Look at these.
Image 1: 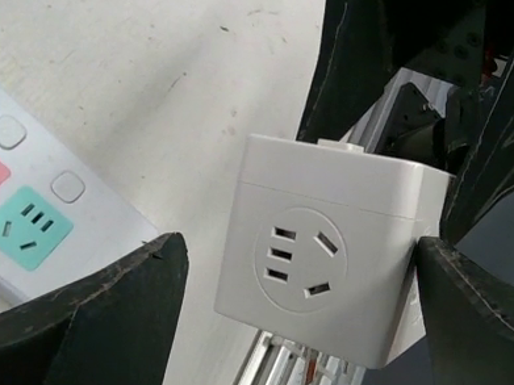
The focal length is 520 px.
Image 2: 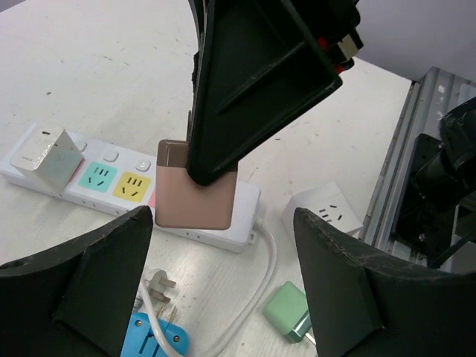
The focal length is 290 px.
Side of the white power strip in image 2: left.
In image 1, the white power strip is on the left.
